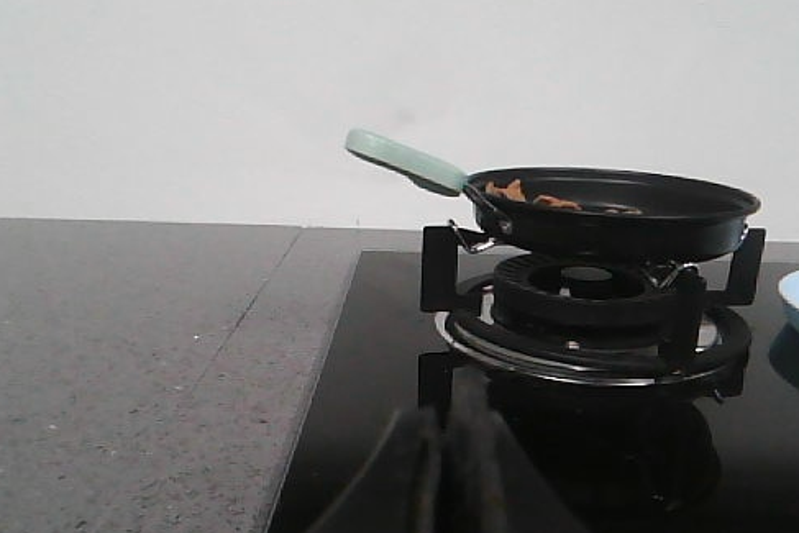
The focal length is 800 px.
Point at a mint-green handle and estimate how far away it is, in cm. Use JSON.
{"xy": [402, 161], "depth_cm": 38.4}
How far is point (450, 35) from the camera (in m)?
0.688
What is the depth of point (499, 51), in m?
0.693
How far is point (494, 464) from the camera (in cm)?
10.2
